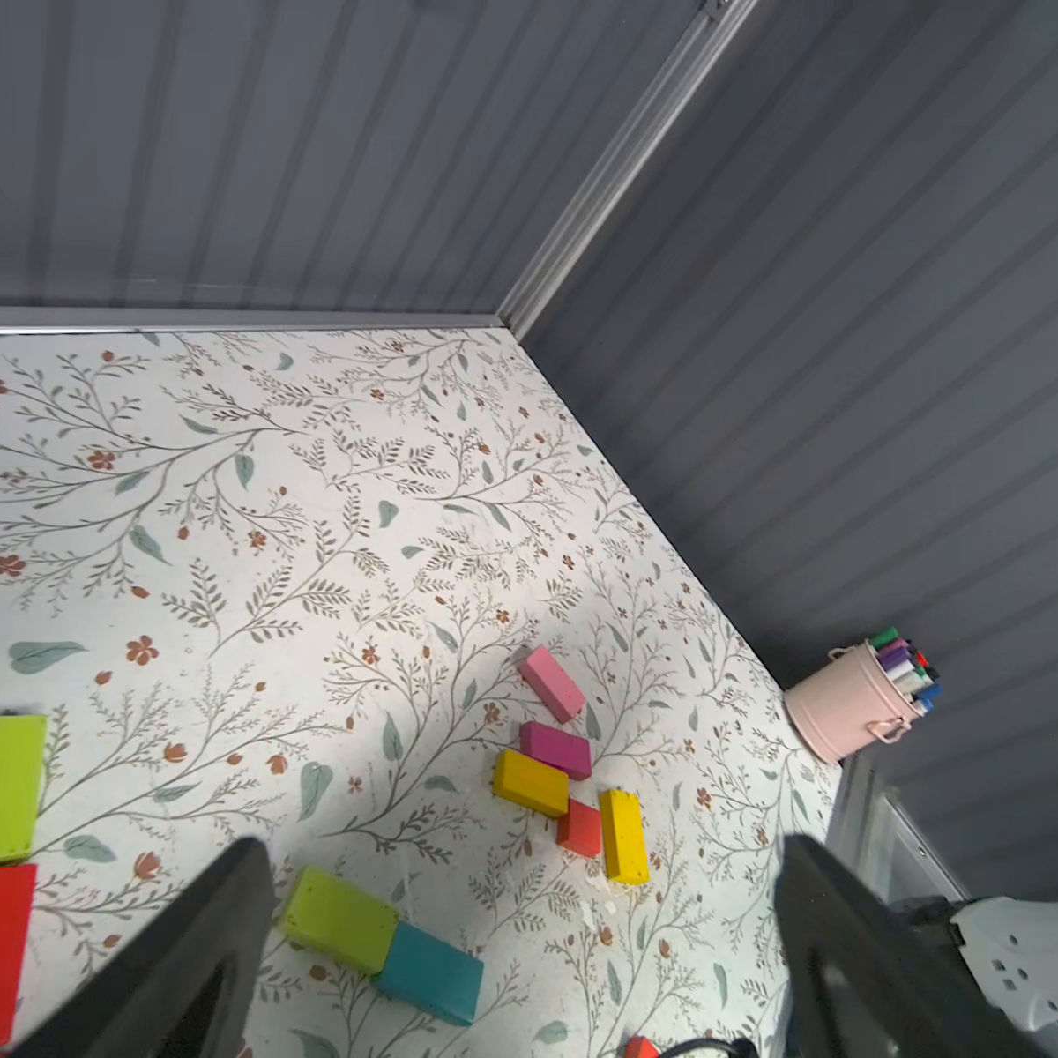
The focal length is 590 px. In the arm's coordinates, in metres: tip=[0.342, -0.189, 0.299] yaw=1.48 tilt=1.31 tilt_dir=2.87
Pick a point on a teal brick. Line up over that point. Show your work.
Teal brick: pixel (435, 975)
Where the gripper would land: (165, 1055)
Gap right in the image ≈ 0.123 m
Gap up in the image ≈ 0.036 m
Image right, in the arm's axes = (cos(yaw), sin(yaw)) = (cos(1.48), sin(1.48)) = (0.091, 0.996)
Image up, in the arm's axes = (-sin(yaw), cos(yaw)) = (-0.996, 0.091)
Move = gap right · image right + gap up · image up = 0.123 · (0.091, 0.996) + 0.036 · (-0.996, 0.091) = (-0.025, 0.126) m
Target = tip + move = (0.342, -0.189) + (-0.025, 0.126) = (0.317, -0.063) m
Length of the move = √((-0.025)² + 0.126²) = 0.128 m
Lined up already (within 0.02 m)? 0.128 ≥ 0.02, so no
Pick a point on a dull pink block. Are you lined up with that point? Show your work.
Dull pink block: pixel (540, 670)
Where the gripper would land: (165, 1055)
Gap right in the image ≈ 0.201 m
Gap up in the image ≈ 0.244 m
Image right, in the arm's axes = (cos(yaw), sin(yaw)) = (cos(1.48), sin(1.48)) = (0.091, 0.996)
Image up, in the arm's axes = (-sin(yaw), cos(yaw)) = (-0.996, 0.091)
Move = gap right · image right + gap up · image up = 0.201 · (0.091, 0.996) + 0.244 · (-0.996, 0.091) = (-0.225, 0.222) m
Target = tip + move = (0.342, -0.189) + (-0.225, 0.222) = (0.117, 0.033) m
Length of the move = √((-0.225)² + 0.222²) = 0.316 m
Lined up (within 0.02 m)? 0.316 ≥ 0.02, so no
